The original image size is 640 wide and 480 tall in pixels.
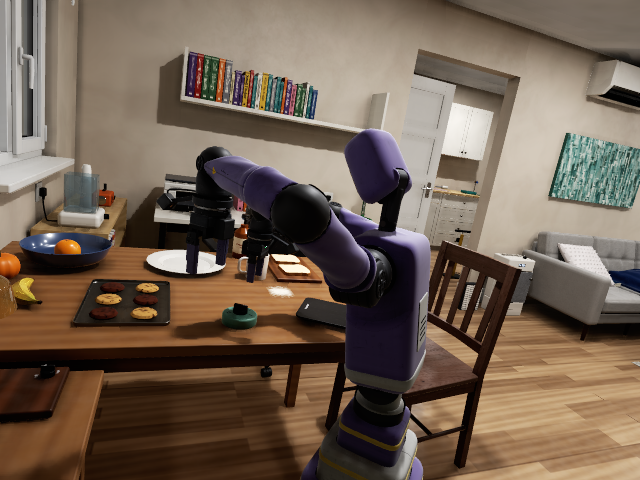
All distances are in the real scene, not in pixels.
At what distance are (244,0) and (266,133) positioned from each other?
85.3cm

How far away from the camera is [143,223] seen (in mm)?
2847

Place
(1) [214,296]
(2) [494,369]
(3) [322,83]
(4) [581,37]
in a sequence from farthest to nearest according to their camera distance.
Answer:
(4) [581,37]
(3) [322,83]
(2) [494,369]
(1) [214,296]

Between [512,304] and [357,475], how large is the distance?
11.057ft

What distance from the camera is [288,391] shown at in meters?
1.985

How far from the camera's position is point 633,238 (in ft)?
15.161

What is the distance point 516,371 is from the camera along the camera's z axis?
276.6 cm

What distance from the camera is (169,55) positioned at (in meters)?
2.632

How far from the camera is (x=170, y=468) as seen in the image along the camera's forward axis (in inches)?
60.85

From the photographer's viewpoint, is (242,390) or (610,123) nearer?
(242,390)

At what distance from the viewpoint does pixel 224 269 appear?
1.554m

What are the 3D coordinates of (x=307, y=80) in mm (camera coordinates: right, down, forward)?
(-90, -1151, 2962)

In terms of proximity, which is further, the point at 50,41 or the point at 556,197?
the point at 556,197

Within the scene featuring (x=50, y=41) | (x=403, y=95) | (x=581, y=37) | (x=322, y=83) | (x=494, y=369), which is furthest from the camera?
(x=581, y=37)

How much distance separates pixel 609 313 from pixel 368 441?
3490mm

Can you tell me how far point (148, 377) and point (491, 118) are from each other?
19.396 feet

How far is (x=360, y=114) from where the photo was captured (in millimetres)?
3163

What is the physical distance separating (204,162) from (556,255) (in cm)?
411.1

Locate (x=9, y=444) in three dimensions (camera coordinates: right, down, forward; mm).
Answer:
(-516, 340, 682)

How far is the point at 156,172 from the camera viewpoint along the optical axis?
278.8cm

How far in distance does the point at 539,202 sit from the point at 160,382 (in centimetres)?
369.7

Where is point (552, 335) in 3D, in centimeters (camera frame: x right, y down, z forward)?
(199.8, 82.1, 352.7)

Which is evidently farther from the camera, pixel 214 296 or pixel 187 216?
pixel 187 216
